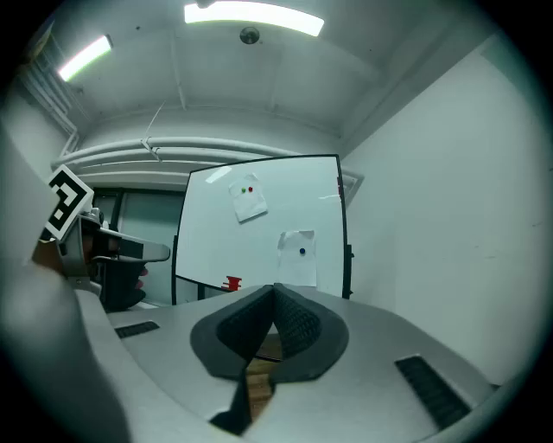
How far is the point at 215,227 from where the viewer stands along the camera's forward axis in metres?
0.839

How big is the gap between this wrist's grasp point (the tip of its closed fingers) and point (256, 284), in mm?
689

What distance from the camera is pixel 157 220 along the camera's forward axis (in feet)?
5.542

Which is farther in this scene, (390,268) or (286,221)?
(390,268)

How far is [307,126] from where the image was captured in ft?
6.987

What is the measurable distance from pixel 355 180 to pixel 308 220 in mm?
1424

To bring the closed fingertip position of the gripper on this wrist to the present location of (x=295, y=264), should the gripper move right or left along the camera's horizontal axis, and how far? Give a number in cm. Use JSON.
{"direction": "right", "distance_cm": 11.2}

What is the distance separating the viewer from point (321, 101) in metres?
1.700

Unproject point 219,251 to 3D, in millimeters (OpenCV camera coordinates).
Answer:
(-368, 209, 795)

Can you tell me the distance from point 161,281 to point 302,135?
3304mm

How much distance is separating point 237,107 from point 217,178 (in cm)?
186.3

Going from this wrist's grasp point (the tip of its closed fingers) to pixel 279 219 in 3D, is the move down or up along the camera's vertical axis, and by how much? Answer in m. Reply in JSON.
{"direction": "up", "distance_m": 0.052}

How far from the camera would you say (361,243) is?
4.895 ft

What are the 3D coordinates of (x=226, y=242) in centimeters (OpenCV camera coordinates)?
(-31.9, 15.0, 79.8)

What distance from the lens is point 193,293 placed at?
151.3 cm

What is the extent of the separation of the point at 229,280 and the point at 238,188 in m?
0.610

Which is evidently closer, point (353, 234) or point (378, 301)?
point (378, 301)

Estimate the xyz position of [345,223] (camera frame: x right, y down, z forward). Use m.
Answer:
(0.383, 0.025, 0.681)

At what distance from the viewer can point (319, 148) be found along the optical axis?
2095 mm

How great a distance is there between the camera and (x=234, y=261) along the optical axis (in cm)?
76.1

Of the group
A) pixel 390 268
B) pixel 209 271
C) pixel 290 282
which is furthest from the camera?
pixel 390 268

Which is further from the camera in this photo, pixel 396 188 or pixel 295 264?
pixel 396 188

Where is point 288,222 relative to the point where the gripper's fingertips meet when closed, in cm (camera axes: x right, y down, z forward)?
(7.3, -3.2, 64.1)

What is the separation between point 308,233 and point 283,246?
153mm

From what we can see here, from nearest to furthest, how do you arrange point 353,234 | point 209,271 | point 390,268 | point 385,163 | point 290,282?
point 290,282, point 209,271, point 390,268, point 385,163, point 353,234

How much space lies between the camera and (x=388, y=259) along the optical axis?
107.5 cm

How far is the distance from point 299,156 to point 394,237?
1.226 meters
